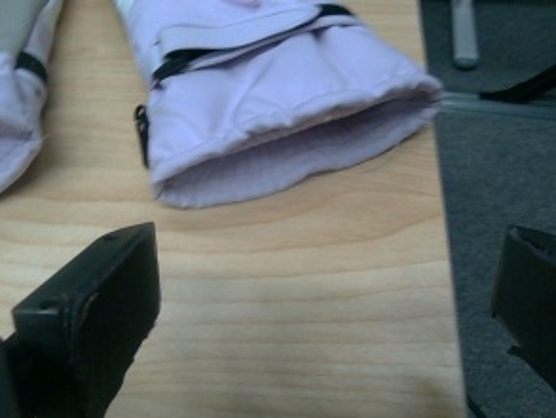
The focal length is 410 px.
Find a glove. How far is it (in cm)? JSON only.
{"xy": [289, 97], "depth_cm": 14.6}
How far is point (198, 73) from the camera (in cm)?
16.1
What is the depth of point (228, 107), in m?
0.15
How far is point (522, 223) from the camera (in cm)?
91.9
